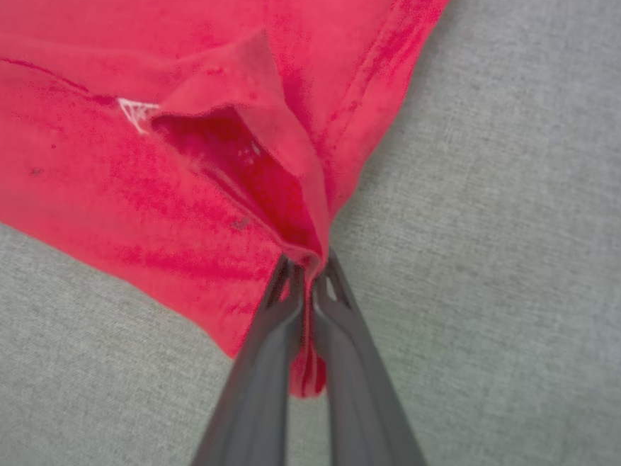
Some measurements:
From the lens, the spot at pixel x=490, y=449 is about 0.12 m away.
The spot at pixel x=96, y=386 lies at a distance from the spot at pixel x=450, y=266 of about 0.14 m.
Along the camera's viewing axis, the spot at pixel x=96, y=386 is 0.13 m out.
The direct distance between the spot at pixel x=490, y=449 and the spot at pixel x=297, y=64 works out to 0.16 m.
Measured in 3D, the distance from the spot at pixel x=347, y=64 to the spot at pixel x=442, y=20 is 0.04 m.
